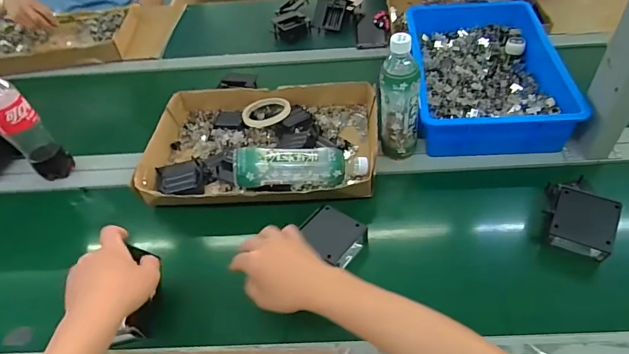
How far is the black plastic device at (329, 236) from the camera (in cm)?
61.7
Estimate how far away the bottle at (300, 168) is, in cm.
67.6
